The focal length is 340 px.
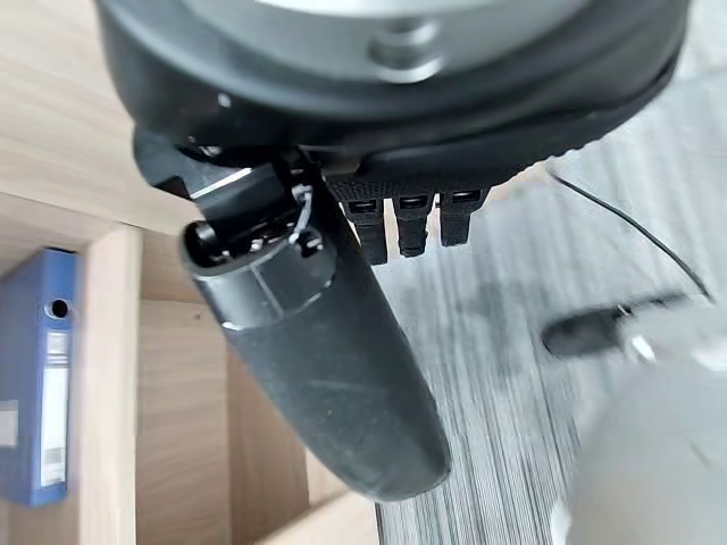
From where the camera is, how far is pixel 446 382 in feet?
2.14

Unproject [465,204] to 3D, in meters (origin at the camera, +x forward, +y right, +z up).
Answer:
(0.114, 0.034, 0.026)

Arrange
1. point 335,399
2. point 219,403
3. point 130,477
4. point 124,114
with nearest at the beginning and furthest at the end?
point 335,399 → point 124,114 → point 130,477 → point 219,403

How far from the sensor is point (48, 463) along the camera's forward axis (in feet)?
1.11

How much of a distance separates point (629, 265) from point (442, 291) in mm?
300

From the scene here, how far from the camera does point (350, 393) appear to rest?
2.33 inches

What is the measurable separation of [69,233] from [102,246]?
3.2 centimetres

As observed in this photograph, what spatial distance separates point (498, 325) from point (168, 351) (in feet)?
2.00

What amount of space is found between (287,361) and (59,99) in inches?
11.73

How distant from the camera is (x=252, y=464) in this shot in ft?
2.23

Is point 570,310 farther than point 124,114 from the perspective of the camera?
Yes

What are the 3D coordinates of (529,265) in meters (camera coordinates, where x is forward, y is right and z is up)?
(0.611, 0.298, 0.033)

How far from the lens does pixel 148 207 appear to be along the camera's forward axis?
36.0cm

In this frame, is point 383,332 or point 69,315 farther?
point 69,315

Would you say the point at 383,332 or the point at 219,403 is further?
the point at 219,403

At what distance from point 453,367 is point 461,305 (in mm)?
117

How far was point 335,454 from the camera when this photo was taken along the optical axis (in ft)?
0.21

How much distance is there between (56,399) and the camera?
1.149 feet

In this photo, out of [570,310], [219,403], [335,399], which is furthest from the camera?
[219,403]

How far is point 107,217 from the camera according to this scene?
360 millimetres

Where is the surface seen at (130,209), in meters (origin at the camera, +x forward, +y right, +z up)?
(0.358, -0.241, 0.077)

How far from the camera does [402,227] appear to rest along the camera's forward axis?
15.1 centimetres

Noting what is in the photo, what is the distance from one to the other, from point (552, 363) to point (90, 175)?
66.0 cm
